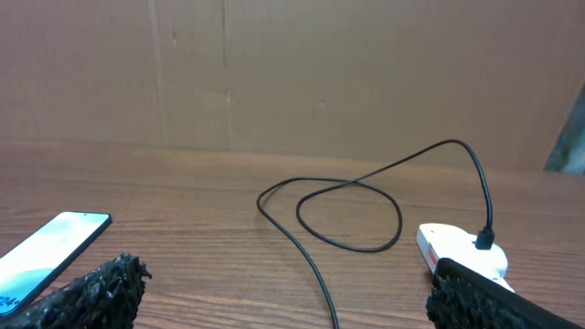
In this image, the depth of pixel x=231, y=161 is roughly 24 in.
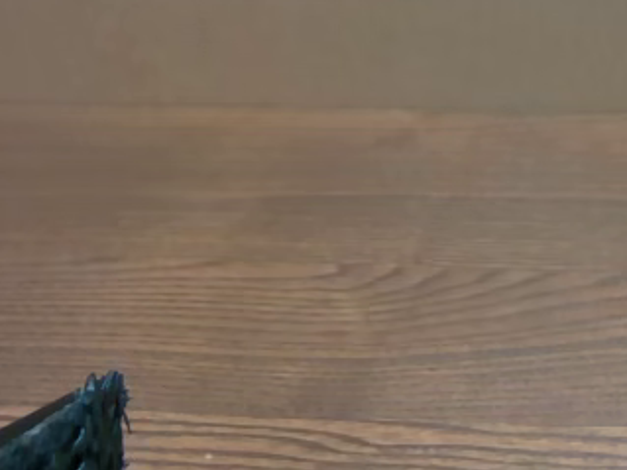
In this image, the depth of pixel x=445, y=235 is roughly 17 in.
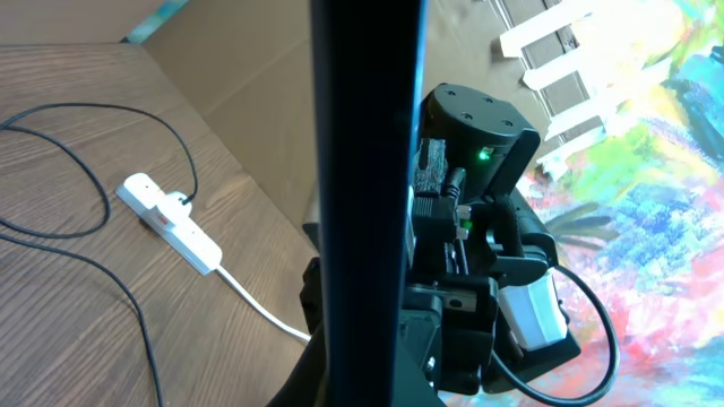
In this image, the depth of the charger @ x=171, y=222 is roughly 23 in.
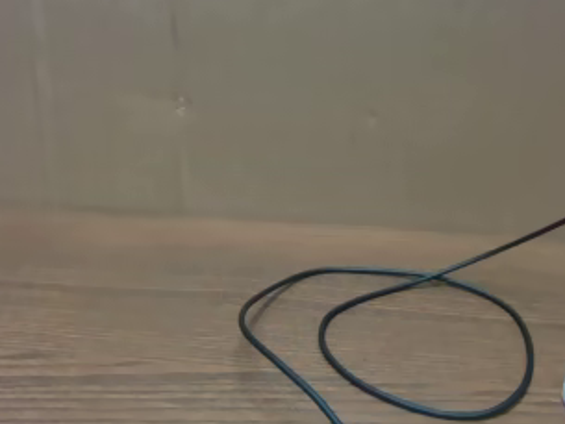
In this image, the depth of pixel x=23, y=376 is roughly 16 in.
